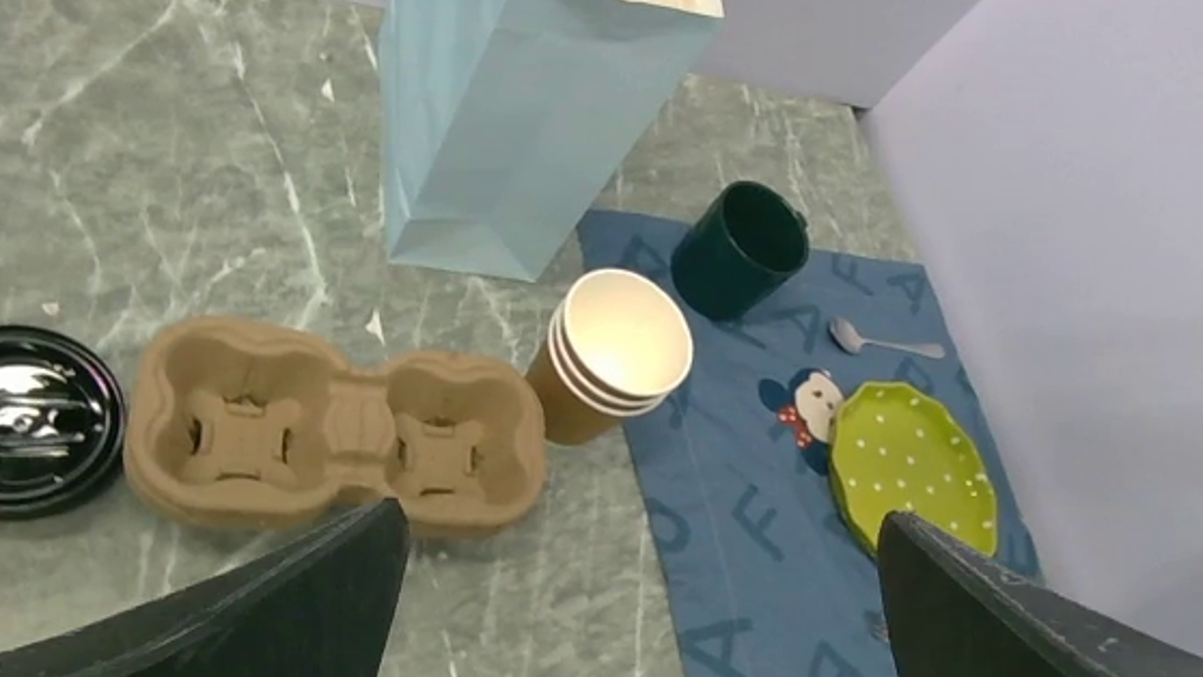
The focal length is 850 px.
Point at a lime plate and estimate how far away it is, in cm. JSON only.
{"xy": [902, 453], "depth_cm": 77.2}
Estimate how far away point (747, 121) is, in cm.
87.1
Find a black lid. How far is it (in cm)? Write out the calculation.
Pixel: (54, 399)
Edge pixels: (54, 333), (54, 512)
Apparent size = 512 - 333 = 179 px
Physical size ≈ 9.0 cm
Depth = focal length · physical size / apparent size = 850 · 9.0 / 179 = 42.7 cm
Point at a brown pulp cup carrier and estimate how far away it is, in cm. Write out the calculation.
Pixel: (255, 425)
Edge pixels: (131, 417), (542, 437)
Apparent size = √((542 - 131)² + (437 - 417)²) = 411 px
Physical size ≈ 21.3 cm
Depth = focal length · physical size / apparent size = 850 · 21.3 / 411 = 44.1 cm
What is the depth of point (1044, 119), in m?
0.84
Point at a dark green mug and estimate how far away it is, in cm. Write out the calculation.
Pixel: (744, 225)
Edge pixels: (701, 220), (776, 288)
Apparent size = √((776 - 701)² + (288 - 220)²) = 101 px
Physical size ≈ 8.0 cm
Depth = focal length · physical size / apparent size = 850 · 8.0 / 101 = 67.3 cm
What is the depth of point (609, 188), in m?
0.73
